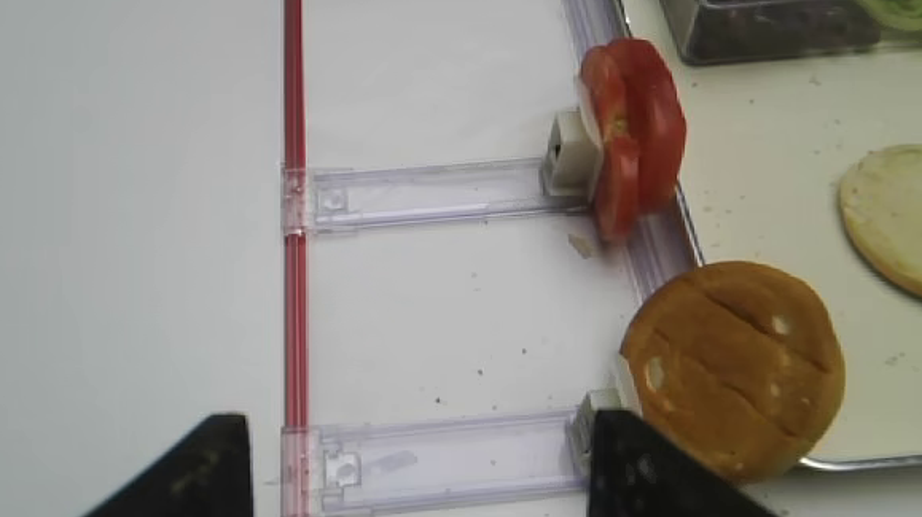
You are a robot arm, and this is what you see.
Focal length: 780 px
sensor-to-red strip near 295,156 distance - 41.0 centimeters
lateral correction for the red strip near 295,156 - left
